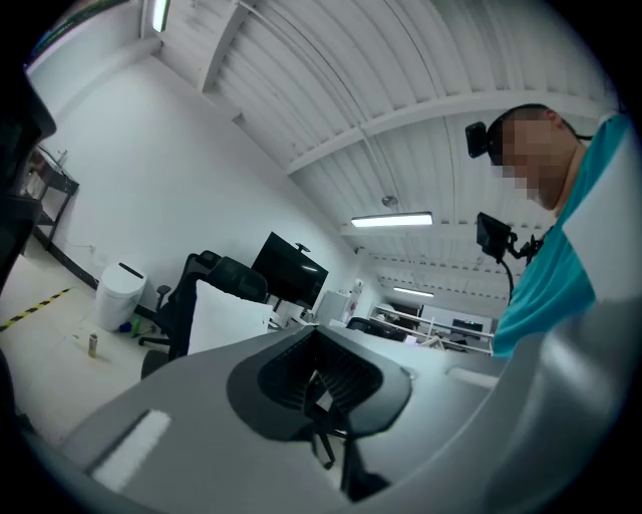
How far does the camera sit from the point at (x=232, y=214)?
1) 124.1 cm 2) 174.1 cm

2) 174.1 cm

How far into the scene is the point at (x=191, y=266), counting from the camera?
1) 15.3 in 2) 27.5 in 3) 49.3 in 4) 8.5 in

3) 49.3 in

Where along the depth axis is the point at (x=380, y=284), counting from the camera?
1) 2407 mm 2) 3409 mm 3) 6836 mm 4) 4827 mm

4) 4827 mm

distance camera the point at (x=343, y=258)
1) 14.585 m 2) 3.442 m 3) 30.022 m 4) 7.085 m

2) 3.442 m

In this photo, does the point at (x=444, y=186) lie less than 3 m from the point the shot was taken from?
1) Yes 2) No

1) Yes

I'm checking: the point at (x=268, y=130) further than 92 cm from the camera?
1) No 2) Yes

2) Yes

